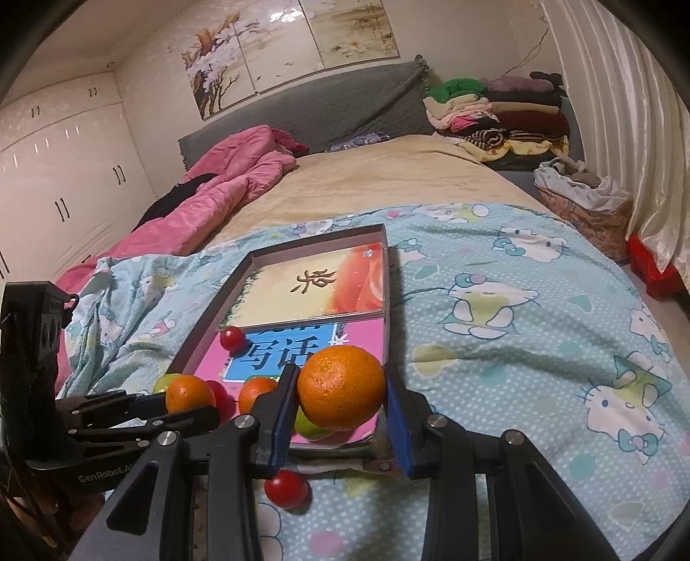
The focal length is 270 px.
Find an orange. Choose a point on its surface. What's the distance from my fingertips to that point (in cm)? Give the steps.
Where the fingertips would meet: at (344, 375), depth ~ 12.9 cm
Orange: at (341, 382), depth ~ 9.8 cm
Ahead = object depth - fingertip depth = 9.8 - 12.9 = -3.1 cm
Right of the fingertips ~ -0.1 cm
Down from the fingertips ~ -0.6 cm
Distance = sqrt(ahead**2 + right**2 + down**2) = sqrt((-3.1)**2 + (-0.1)**2 + (-0.6)**2) = 3.2 cm
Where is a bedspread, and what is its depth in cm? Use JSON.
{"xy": [516, 326], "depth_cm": 18.5}
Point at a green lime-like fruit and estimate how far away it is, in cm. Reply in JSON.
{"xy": [317, 435], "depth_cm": 15.7}
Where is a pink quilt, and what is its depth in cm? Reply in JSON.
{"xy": [245, 182], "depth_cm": 94.5}
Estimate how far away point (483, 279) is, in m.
0.24
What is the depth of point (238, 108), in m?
1.68
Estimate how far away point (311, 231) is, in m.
0.46
